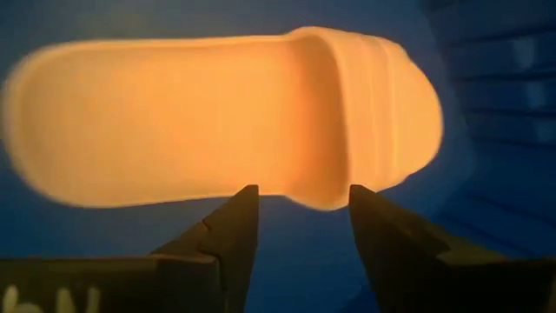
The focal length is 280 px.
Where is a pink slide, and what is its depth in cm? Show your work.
Location: (218, 123)
Opposite edges: (221, 37), (221, 196)
Size in pixels = 196 - 37 = 159 px
Physical size ≈ 9.5 cm
Distance = focal length × physical size / size in pixels = 280 × 9.5 / 159 = 16.7 cm
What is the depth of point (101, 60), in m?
0.144
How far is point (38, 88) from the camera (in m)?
0.138
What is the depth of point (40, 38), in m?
0.135
